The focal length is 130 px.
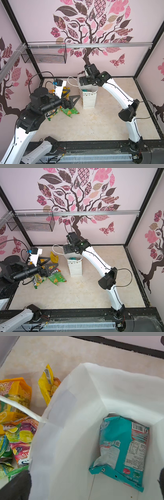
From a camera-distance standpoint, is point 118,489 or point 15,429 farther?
point 15,429

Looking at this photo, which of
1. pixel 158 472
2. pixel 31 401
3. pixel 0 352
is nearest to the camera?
pixel 158 472

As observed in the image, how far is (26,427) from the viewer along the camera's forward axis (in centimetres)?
35.7

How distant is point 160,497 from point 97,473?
0.139m

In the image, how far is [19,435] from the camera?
37.5cm

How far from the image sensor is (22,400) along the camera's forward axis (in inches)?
16.73

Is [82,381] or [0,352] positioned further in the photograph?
[0,352]

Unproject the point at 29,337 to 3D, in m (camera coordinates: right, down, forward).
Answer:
(-0.212, -0.308, 0.528)

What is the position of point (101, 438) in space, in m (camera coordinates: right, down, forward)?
(0.050, 0.046, 0.334)

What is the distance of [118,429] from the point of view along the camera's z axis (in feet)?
1.078

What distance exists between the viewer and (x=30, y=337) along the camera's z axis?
52.5 cm

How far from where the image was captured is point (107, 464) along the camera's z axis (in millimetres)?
339

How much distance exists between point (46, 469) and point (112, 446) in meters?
0.207

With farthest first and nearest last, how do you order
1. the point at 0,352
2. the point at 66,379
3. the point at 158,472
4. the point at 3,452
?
the point at 0,352
the point at 3,452
the point at 158,472
the point at 66,379

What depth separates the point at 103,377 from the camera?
153 mm

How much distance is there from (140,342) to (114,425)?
11.55 inches

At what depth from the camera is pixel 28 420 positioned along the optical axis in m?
0.362

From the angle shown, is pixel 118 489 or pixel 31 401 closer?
pixel 118 489

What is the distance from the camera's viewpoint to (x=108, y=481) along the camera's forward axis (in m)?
0.357

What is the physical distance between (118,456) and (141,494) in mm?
94

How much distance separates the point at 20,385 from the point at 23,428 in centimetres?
14.0

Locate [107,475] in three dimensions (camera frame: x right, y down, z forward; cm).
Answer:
(6.3, 12.9, 34.4)

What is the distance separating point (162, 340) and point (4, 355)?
0.633 m
